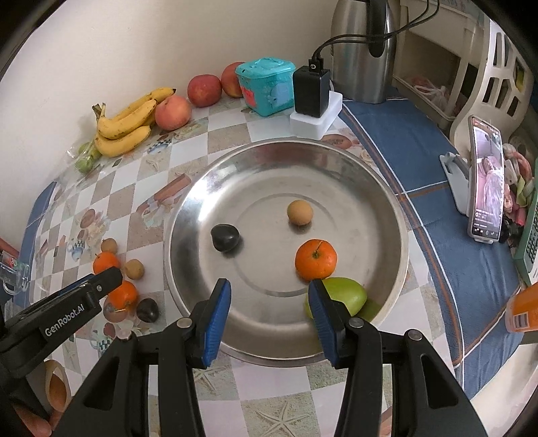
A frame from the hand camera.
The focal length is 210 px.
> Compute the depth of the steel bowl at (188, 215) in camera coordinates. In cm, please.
Approx. 21 centimeters.
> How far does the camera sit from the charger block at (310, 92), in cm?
Approx. 21 centimeters.
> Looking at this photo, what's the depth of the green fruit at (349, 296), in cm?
Approx. 15 centimeters.
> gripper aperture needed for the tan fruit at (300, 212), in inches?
Approx. 1 inch.
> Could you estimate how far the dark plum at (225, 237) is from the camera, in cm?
Approx. 20 centimeters.
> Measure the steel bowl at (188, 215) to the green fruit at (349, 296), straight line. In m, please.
Approx. 0.18 meters.
